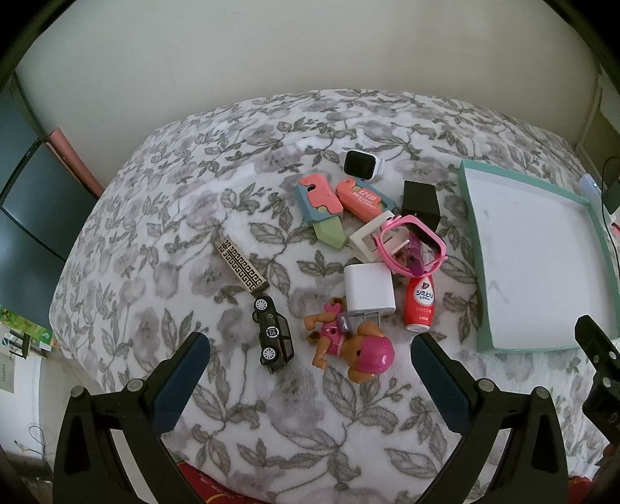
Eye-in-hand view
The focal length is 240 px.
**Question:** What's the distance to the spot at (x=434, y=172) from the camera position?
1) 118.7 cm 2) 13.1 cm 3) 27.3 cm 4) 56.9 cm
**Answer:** 3) 27.3 cm

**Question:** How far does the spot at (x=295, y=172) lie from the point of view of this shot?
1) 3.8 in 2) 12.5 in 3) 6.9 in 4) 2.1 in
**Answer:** 2) 12.5 in

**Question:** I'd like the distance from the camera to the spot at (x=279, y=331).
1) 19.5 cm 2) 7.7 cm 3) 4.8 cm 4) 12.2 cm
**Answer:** 1) 19.5 cm

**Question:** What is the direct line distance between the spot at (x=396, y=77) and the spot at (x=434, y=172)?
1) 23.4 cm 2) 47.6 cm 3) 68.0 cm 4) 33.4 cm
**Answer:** 4) 33.4 cm

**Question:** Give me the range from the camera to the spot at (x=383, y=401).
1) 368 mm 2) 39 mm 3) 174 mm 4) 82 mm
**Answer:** 3) 174 mm

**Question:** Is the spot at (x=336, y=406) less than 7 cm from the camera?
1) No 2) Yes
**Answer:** 1) No

